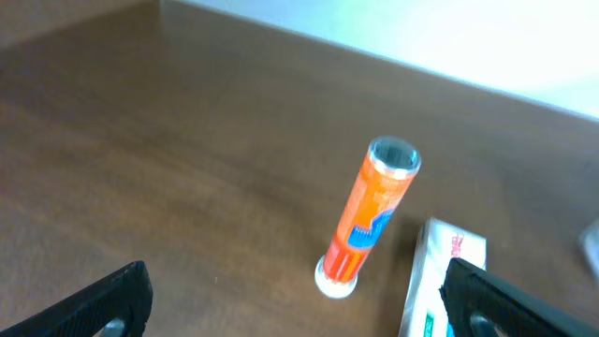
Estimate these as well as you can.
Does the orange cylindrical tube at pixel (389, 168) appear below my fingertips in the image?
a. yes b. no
b
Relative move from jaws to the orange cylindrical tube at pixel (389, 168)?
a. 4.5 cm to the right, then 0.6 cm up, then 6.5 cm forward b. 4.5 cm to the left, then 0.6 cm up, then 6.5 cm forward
a
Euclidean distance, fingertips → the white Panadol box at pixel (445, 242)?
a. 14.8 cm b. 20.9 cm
b
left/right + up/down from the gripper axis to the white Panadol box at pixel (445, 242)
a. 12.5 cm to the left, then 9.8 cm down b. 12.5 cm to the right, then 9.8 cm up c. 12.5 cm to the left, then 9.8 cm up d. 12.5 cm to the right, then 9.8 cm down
d
